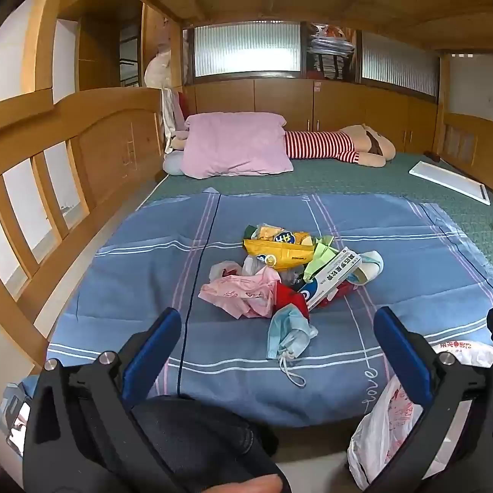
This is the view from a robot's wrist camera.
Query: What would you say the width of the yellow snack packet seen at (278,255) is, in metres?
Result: Probably around 0.044m.
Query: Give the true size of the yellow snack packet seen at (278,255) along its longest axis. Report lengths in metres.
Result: It measures roughly 0.104m.
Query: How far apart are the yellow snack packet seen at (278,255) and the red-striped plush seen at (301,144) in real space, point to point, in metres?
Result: Roughly 0.938m in a straight line.
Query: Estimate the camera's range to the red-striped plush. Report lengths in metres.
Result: Approximately 1.130m.
